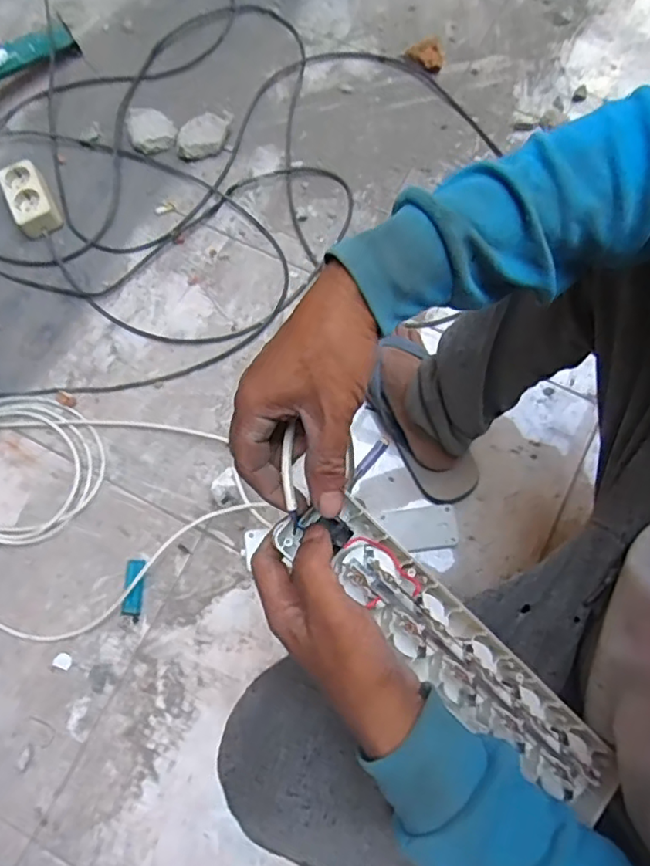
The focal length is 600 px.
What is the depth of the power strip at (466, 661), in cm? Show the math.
Opposite edges: (300, 515), (610, 801)
Actual size ≈ 27.1 cm
Apparent size = √((610 − 300)² + (801 − 515)²) = 422 px
Depth = focal length × actual size / apparent size = 600 × 27.1 / 422 = 38.5 cm
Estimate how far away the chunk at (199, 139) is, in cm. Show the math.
Opposite edges: (177, 136), (227, 136)
Actual size ≈ 7.7 cm
Apparent size = 227 − 177 = 50 px
Depth = focal length × actual size / apparent size = 600 × 7.7 / 50 = 92.4 cm
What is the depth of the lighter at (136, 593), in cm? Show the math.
Opposite edges: (140, 558), (133, 621)
Actual size ≈ 8.0 cm
Apparent size = √((140 − 133)² + (621 − 558)²) = 63 px
Depth = focal length × actual size / apparent size = 600 × 8.0 / 63 = 76.2 cm
